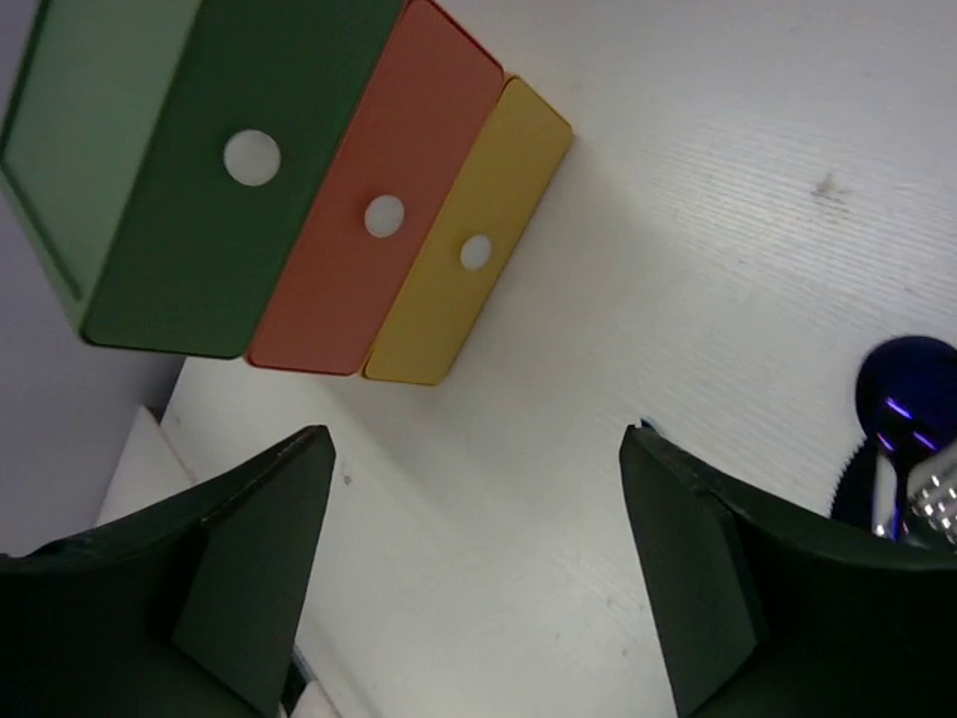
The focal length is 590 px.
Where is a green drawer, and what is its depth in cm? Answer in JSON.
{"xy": [193, 193], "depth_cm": 23.2}
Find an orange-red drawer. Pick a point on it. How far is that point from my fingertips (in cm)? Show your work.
Where the fingertips would meet: pixel (473, 439), depth ≈ 14.9 cm
Orange-red drawer: pixel (374, 210), depth ≈ 29.2 cm
Ahead = object depth - fingertip depth = 29.2 - 14.9 = 14.3 cm
Right of the fingertips ≈ -4.9 cm
Down from the fingertips ≈ -9.3 cm
Straight-line distance = √(ahead² + right² + down²) = √(14.3² + (-4.9)² + (-9.3)²) = 17.7 cm
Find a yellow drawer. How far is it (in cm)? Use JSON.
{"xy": [464, 262], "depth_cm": 35.1}
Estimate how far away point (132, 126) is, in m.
0.224
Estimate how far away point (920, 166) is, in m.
0.251
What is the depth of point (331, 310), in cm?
31.0
